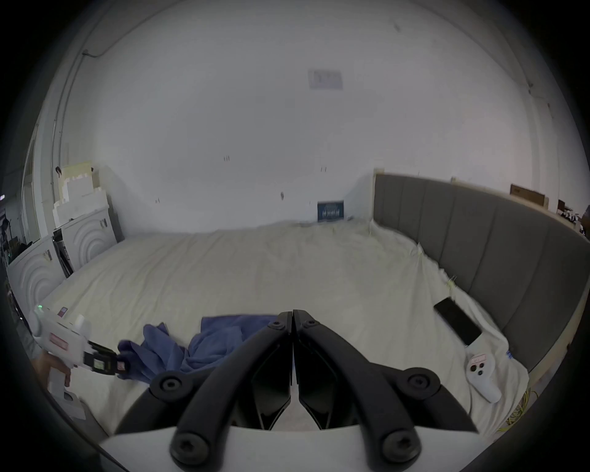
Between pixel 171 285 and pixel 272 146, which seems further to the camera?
pixel 272 146

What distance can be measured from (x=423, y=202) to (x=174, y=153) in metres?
1.469

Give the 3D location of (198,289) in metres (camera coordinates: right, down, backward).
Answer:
(-0.320, 0.173, -0.500)

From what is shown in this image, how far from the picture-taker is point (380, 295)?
1.368 feet

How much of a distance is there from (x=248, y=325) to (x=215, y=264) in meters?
0.364

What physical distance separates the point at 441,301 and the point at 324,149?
997mm

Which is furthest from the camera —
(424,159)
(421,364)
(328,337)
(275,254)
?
(424,159)

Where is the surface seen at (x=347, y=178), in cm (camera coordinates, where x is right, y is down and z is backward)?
(33.7, -38.0, -106.4)

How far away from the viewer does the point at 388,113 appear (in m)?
0.893

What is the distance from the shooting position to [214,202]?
3.577 feet

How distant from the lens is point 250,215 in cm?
113.3

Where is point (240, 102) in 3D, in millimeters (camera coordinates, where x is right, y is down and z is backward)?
(-348, -846, -858)

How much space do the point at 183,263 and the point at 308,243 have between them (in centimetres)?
56.3

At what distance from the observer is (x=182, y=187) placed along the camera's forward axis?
103.8cm

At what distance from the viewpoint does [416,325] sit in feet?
0.997

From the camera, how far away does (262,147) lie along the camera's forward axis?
3.214 feet

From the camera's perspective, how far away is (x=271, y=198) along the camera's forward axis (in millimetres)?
1099

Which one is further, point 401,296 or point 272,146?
point 272,146

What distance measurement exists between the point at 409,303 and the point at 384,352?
159 millimetres

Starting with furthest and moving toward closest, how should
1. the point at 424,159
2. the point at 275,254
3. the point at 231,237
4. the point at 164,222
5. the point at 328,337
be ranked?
the point at 164,222 → the point at 424,159 → the point at 231,237 → the point at 275,254 → the point at 328,337

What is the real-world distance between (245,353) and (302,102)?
120.5 cm

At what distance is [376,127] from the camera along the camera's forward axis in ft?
3.072

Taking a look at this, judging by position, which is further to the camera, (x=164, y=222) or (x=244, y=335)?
(x=164, y=222)
